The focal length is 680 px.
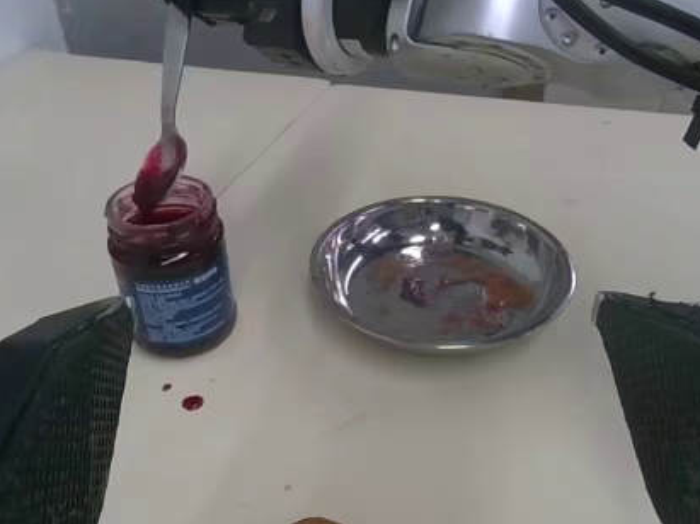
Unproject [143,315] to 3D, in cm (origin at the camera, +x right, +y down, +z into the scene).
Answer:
(-10.1, 2.6, 32.3)

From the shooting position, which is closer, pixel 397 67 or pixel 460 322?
pixel 397 67

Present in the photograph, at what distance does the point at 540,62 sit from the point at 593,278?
0.188 meters

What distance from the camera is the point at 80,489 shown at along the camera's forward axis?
7.6 centimetres

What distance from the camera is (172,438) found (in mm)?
296

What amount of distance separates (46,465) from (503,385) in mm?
280

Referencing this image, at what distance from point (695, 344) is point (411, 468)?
22.3 centimetres

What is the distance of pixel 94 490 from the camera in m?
0.080

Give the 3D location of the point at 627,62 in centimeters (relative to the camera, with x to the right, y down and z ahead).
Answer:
(8.9, -6.4, 22.1)

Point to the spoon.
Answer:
(169, 102)

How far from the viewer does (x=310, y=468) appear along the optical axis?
284 millimetres

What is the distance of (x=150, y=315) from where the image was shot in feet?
1.056

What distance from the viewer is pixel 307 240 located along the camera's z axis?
42.7 cm

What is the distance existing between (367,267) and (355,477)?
14.1cm

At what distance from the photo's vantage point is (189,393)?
1.049 ft

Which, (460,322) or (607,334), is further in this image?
(460,322)

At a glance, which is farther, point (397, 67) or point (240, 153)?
point (240, 153)

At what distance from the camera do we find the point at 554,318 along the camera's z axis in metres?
0.329
